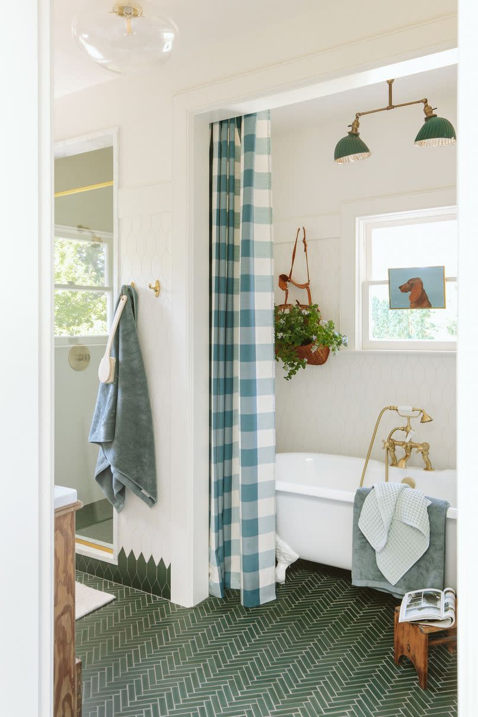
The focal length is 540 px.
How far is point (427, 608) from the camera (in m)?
2.268
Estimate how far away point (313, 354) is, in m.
3.801
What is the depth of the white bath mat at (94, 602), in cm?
289.1
